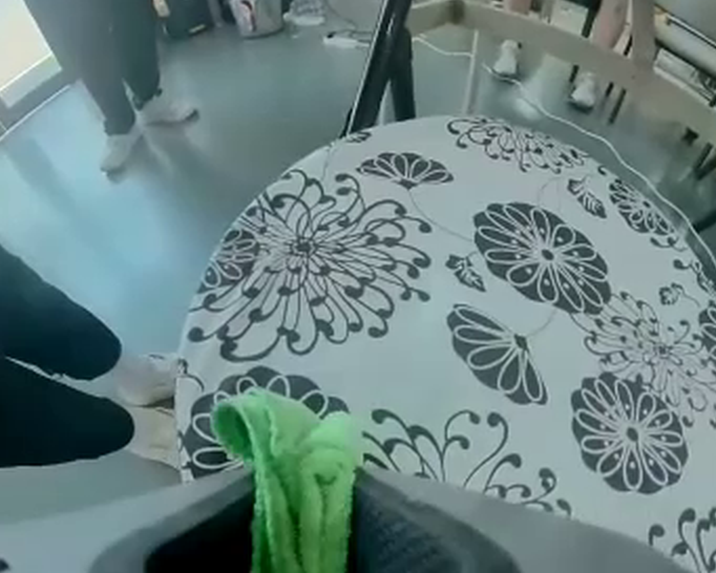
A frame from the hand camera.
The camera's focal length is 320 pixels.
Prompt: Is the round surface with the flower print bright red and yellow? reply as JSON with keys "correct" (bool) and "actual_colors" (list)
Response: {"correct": false, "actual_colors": ["white", "black"]}

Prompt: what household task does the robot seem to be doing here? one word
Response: Ironing

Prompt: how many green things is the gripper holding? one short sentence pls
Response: The gripper is holding one green thing.

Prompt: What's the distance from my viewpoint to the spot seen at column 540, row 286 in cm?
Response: 20.1 centimeters

